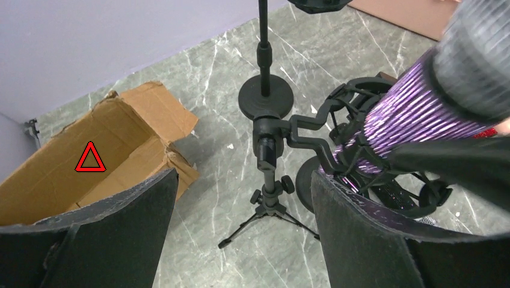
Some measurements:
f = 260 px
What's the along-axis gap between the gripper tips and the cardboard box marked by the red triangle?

16.7 centimeters.

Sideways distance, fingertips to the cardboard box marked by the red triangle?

Left: 26.1 centimeters.

